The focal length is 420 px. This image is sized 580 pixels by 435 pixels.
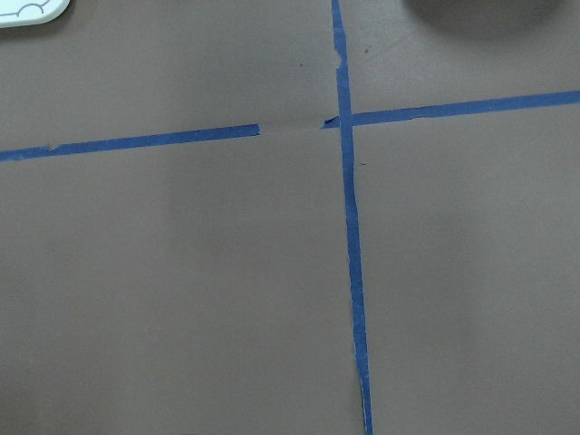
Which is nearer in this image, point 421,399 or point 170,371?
point 421,399

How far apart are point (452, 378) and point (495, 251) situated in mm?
100

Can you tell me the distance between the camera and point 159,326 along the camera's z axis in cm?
34.6

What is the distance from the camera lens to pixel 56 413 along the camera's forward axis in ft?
1.149

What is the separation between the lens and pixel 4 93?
391mm

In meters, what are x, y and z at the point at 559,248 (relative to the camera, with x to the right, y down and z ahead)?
(0.199, 0.024, 0.309)

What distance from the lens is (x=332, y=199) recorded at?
1.106ft

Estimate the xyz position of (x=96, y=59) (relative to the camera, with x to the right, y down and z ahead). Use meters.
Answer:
(-0.177, -0.143, 0.382)

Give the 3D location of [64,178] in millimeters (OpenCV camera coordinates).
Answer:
(-202, -34, 373)

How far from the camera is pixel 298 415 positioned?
323mm

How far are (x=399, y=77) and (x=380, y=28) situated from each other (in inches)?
1.79

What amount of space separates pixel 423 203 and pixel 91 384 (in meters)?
0.309

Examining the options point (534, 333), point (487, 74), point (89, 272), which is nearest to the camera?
point (534, 333)

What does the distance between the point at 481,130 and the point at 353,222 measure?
122 millimetres

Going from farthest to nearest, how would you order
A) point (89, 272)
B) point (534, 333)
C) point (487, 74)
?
point (89, 272) → point (487, 74) → point (534, 333)

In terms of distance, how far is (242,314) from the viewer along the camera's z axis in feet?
1.108

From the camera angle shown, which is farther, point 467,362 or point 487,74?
point 487,74

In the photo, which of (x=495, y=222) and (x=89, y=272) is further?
(x=89, y=272)

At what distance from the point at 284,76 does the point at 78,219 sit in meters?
0.218

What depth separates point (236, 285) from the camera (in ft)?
1.118

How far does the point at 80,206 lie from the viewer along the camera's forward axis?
1.207 feet

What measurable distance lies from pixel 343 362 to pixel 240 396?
8.6cm

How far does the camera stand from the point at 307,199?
34.0cm
